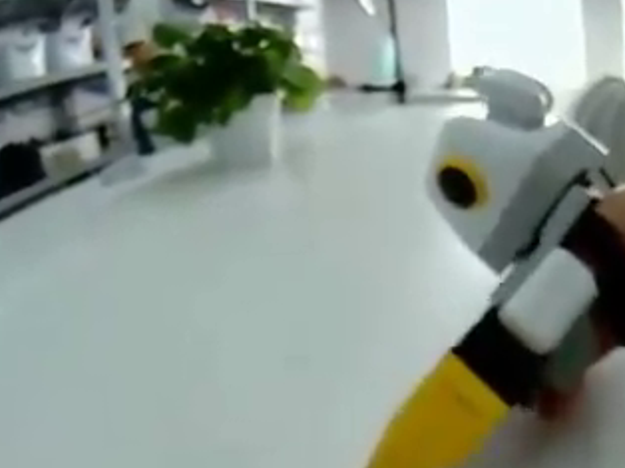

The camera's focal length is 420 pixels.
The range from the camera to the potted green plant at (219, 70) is 689 mm.
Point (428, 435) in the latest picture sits 111 mm from the camera.
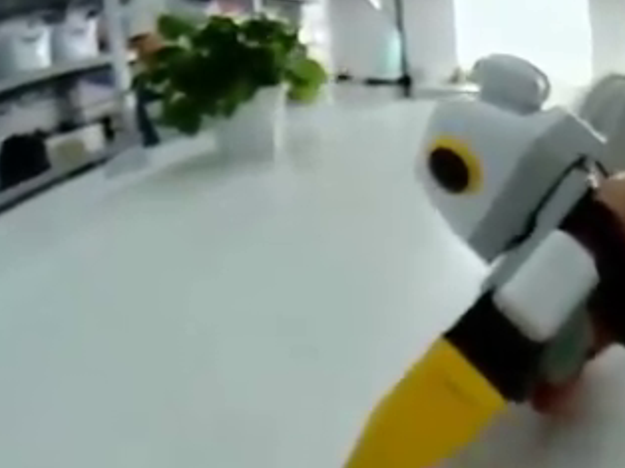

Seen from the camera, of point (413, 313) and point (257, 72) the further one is point (257, 72).
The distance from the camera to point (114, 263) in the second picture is 384 mm.
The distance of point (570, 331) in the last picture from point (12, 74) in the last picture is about 2273 mm.
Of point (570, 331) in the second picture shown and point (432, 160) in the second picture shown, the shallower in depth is point (570, 331) in the second picture shown.
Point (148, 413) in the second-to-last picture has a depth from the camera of 192 mm.
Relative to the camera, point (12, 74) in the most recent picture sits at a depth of 1577 mm.
